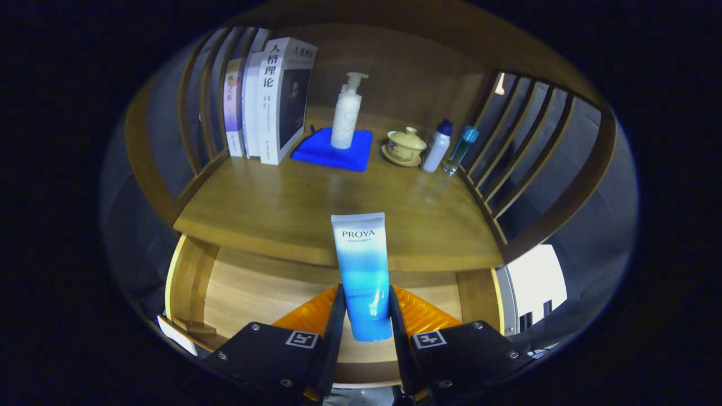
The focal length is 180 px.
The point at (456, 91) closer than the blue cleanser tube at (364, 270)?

no

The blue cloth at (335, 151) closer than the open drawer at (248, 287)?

no

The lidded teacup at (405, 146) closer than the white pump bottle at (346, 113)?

no

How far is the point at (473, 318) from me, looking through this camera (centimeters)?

23.0 centimeters

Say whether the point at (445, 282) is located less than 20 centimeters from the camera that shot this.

no

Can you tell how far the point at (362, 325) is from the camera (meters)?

0.109 meters

